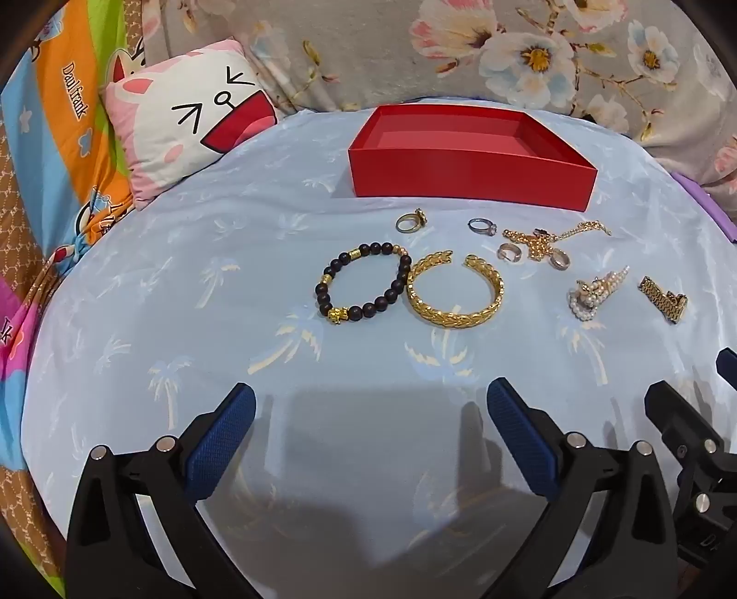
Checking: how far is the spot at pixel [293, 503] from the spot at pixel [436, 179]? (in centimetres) I get 25.4 cm.
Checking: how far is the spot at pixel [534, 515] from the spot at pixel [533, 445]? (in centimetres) I get 5.3 cm.
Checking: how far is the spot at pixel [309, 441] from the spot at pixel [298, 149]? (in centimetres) I get 42.8 cm.
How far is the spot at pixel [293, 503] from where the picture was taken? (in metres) Estimated at 0.096 m.
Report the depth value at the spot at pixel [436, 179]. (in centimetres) It's roughly 23.0 cm from the lens.
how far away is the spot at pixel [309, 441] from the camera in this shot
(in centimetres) Its depth is about 11.7 cm.
